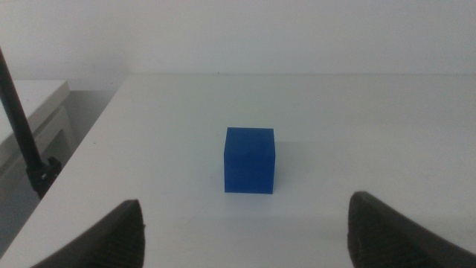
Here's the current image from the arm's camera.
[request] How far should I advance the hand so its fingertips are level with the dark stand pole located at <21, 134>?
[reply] 312 mm
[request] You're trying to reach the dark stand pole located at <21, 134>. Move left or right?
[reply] left
